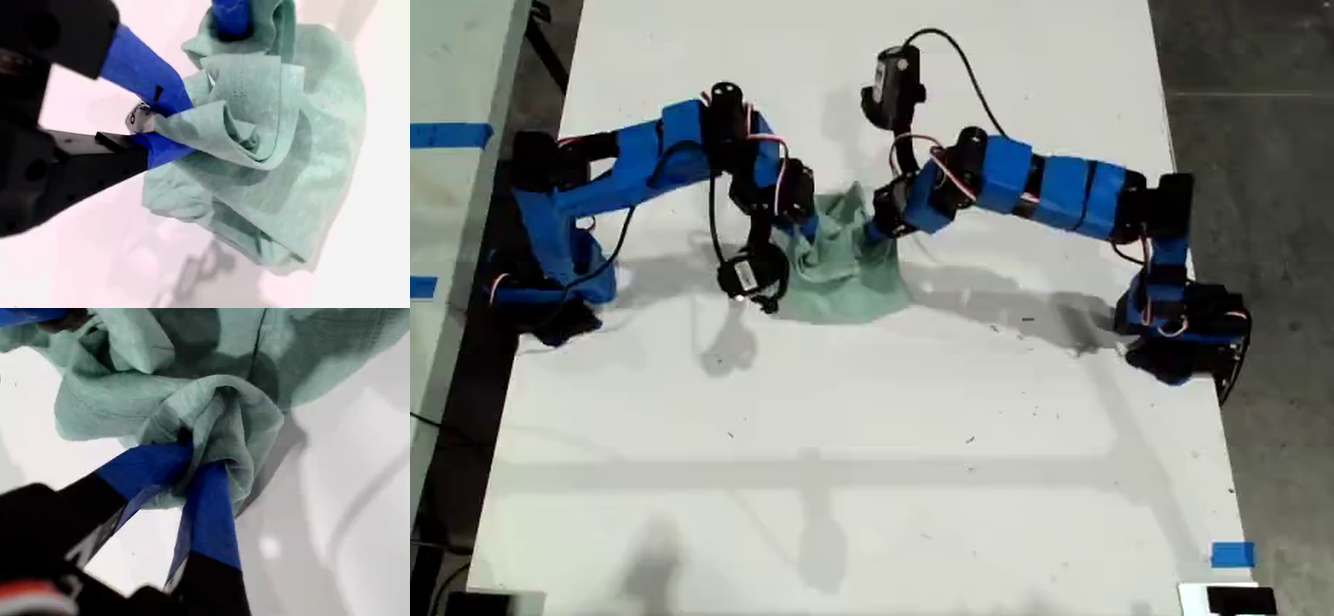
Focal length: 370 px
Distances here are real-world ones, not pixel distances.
est. distance point (257, 521) to point (114, 542) ... 5 in.
range to point (64, 477) ... 13 in.
camera depth of point (260, 613) ... 11 in.
